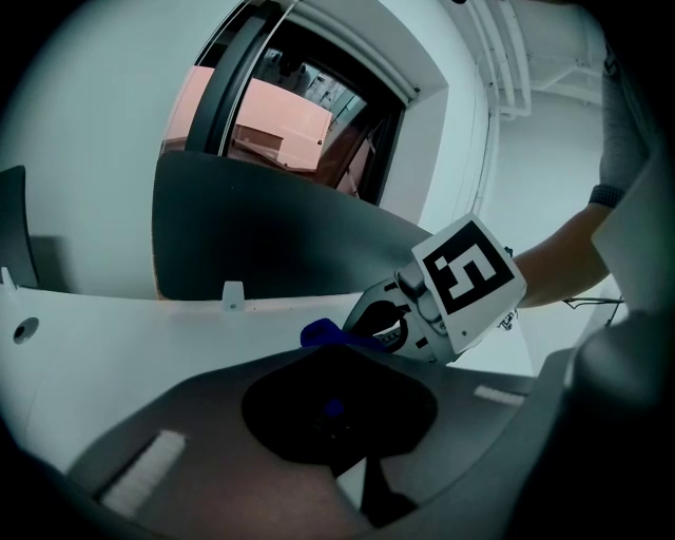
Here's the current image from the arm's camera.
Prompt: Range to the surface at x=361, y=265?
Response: 16.5 in

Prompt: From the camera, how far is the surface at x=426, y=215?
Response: 24.9 in

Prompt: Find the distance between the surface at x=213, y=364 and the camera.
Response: 6.5 in

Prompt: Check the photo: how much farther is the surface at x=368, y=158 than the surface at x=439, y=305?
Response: 26.1 in

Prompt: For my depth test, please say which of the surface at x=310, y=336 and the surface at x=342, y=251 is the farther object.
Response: The surface at x=342, y=251

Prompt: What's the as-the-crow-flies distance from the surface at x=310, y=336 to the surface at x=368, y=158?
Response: 36.6 in

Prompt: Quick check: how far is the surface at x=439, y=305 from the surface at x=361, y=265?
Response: 12.4 in

